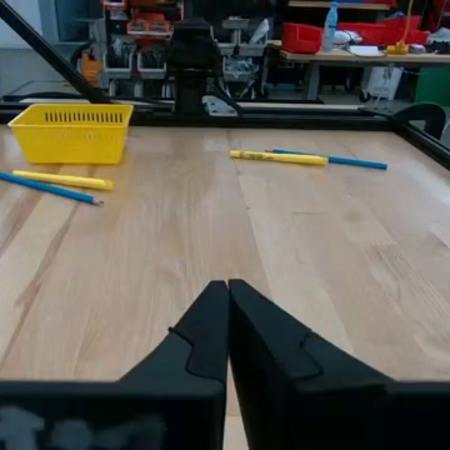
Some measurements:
TCP to the yellow pencil located at (93, 183) along tool axis: 37.2 cm
lateral correction for the yellow pencil located at (93, 183): left
